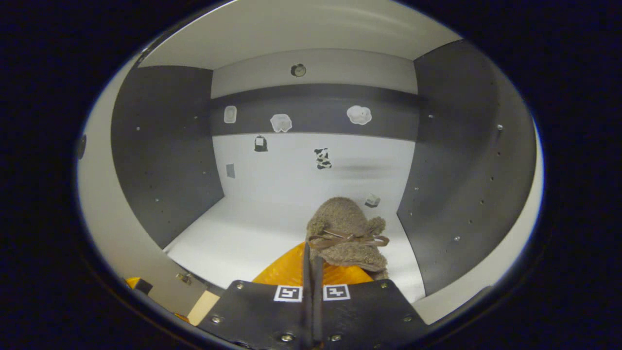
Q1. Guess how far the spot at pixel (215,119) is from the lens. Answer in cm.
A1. ~32 centimetres

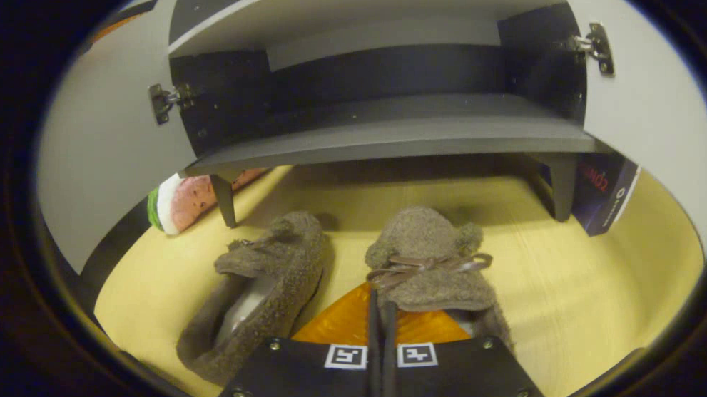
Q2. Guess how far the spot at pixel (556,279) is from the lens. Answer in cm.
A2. ~14 centimetres

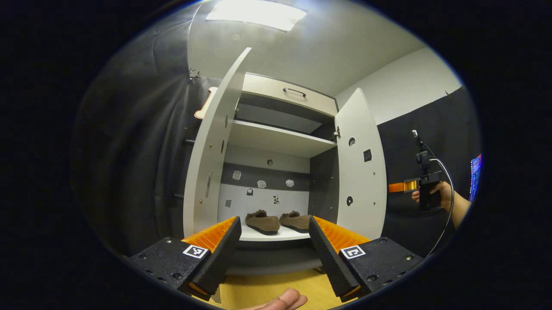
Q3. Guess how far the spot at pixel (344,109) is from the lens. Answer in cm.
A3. ~54 centimetres

